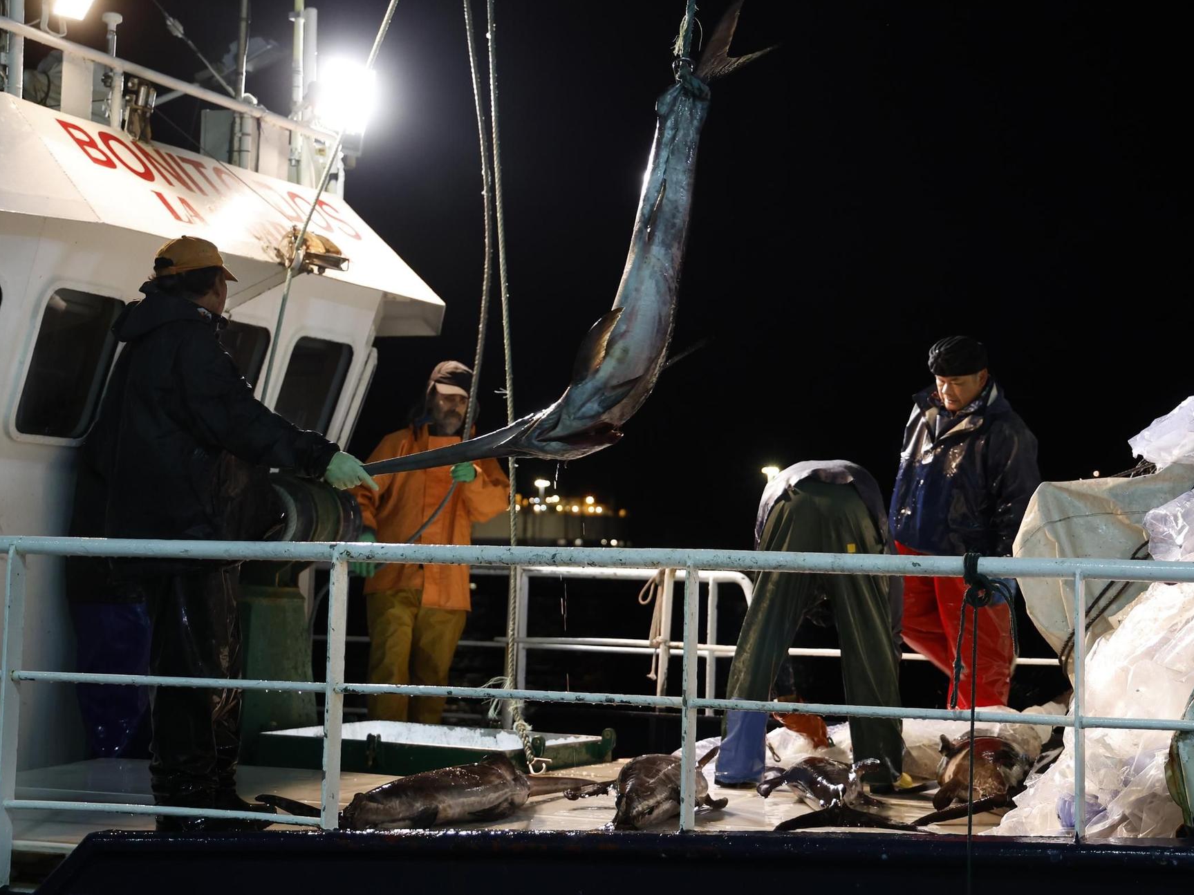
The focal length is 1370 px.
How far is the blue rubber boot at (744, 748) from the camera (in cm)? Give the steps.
Edges: (743, 710), (739, 786)
True size ≈ 29.0 cm
Apparent size = sqrt((743 - 739)^2 + (786 - 710)^2) = 76 px
Depth = focal length * true size / apparent size = 1370 * 29.0 / 76 = 522.8 cm
